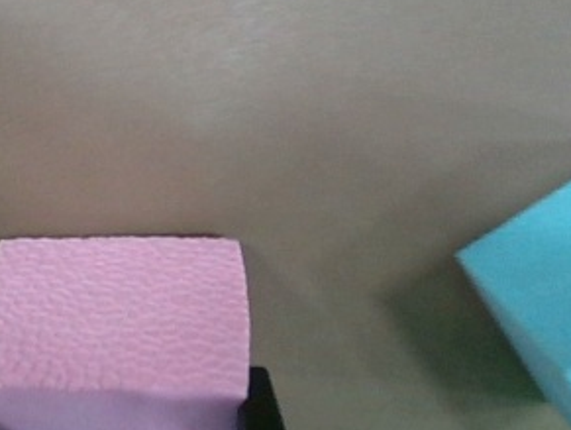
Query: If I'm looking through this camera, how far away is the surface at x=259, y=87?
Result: Roughly 18.9 cm.
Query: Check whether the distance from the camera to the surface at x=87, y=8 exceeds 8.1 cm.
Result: Yes.
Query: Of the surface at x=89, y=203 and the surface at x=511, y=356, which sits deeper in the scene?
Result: The surface at x=511, y=356.
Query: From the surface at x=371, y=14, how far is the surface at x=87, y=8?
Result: Roughly 6.9 cm.
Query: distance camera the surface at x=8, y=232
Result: Roughly 19.0 cm.
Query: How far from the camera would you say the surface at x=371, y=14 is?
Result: Roughly 18.7 cm.
